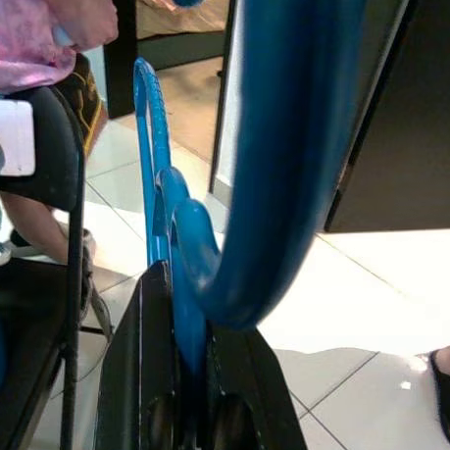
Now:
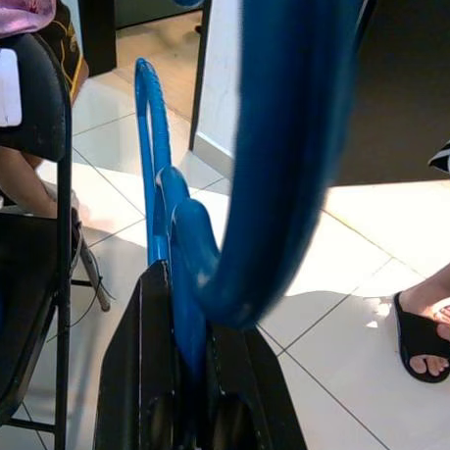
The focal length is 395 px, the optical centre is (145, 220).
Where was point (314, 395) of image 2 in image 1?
out of view
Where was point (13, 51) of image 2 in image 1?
[28, 103]
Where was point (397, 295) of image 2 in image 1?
[433, 354]
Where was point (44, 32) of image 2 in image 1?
[61, 85]
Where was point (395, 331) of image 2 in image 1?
[433, 396]
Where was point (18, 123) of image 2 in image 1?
[31, 172]
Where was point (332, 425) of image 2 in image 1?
out of view
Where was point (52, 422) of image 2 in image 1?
out of view
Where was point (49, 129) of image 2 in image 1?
[61, 179]
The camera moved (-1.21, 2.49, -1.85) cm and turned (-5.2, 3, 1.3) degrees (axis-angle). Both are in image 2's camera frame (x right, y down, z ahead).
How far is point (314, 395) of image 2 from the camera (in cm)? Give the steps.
Match in image 1: out of view, so can't triangulate
Depth by eye ~ 87.0 cm
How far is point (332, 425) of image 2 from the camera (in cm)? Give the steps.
Match in image 1: out of view, so can't triangulate
Depth by eye ~ 82.4 cm
